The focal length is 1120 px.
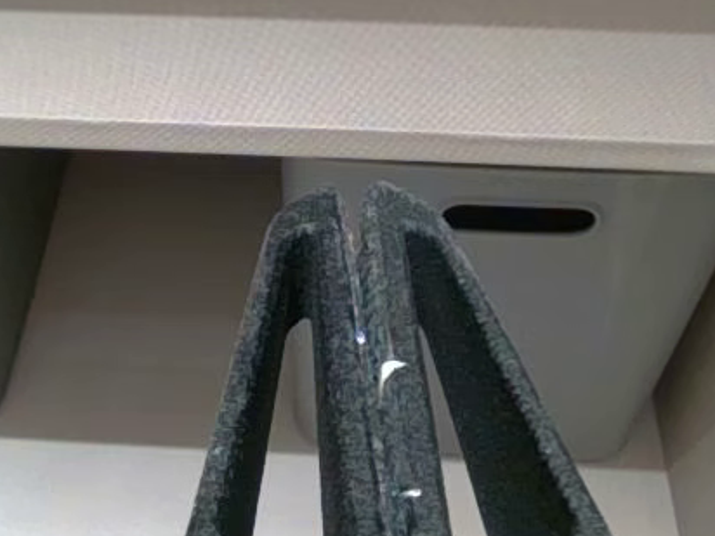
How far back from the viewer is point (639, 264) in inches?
24.79

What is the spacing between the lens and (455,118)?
0.426 meters

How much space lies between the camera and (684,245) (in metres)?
0.618

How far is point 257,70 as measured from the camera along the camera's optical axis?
437 millimetres

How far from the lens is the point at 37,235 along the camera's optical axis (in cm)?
85.3

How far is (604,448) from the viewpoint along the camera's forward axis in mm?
797

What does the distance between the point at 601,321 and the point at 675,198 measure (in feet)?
0.371

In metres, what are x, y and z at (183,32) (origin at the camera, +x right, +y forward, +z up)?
(-0.072, 0.450, 0.096)

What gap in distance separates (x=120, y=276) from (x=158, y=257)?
0.117 ft

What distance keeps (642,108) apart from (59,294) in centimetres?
55.0

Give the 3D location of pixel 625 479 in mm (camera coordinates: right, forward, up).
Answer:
(183, 802, -147)

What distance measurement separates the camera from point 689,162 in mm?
434

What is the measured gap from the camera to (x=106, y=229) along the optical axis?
2.976ft

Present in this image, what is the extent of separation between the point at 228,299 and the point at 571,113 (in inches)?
19.24

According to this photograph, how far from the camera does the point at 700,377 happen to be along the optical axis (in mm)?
736

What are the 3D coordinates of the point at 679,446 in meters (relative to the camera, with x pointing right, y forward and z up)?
(0.213, 0.775, -0.120)

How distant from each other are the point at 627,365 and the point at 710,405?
2.27 inches
